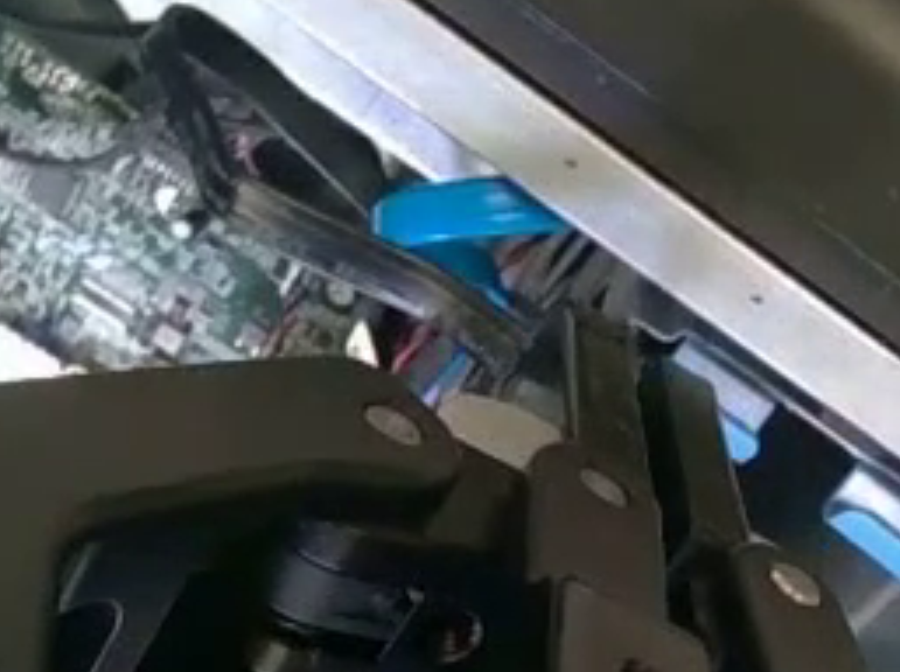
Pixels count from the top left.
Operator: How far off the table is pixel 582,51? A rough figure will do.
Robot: Approx. 16 centimetres.
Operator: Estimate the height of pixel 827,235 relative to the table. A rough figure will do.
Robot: Approx. 16 centimetres.
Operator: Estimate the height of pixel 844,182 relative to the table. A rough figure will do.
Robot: Approx. 16 centimetres.
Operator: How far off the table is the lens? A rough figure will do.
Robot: Approx. 32 centimetres.
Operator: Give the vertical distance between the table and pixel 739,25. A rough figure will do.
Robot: Approx. 16 centimetres.
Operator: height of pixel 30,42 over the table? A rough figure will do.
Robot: Approx. 0 centimetres.
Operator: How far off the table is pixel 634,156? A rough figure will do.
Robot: Approx. 16 centimetres.
